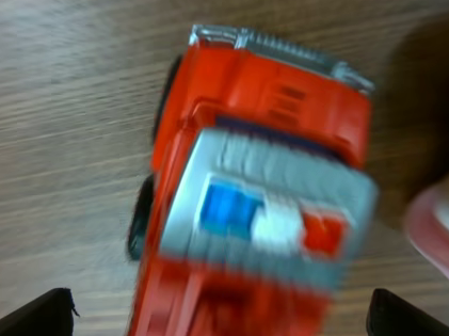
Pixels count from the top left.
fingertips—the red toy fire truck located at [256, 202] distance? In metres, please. About 0.04 meters.
